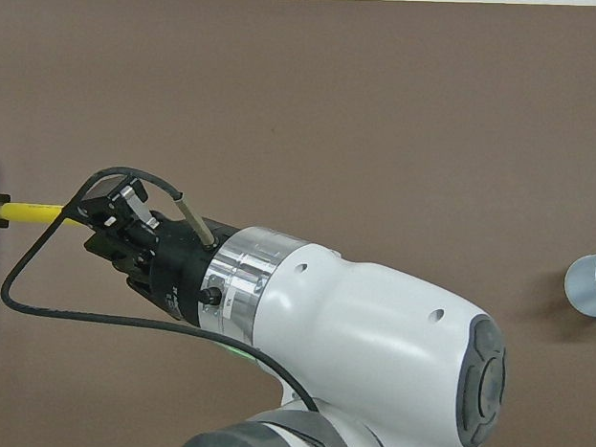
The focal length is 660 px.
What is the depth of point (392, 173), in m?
0.897
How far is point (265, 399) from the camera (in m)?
0.853
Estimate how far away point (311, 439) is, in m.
0.349
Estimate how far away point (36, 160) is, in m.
0.895
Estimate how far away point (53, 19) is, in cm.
92.8
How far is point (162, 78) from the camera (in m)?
0.919
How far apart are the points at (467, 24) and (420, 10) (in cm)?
7.0
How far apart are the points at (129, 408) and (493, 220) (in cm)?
54.5
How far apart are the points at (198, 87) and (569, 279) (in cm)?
56.7
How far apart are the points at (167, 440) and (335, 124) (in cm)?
48.0
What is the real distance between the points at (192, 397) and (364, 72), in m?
0.508
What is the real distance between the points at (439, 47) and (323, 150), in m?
0.226
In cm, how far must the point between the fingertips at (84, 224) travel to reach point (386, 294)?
30.2
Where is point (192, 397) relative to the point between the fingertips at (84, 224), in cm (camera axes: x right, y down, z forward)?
5.7, 21.3, 29.4
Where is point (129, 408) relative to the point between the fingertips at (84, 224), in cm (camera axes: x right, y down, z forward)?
-2.4, 22.6, 28.9
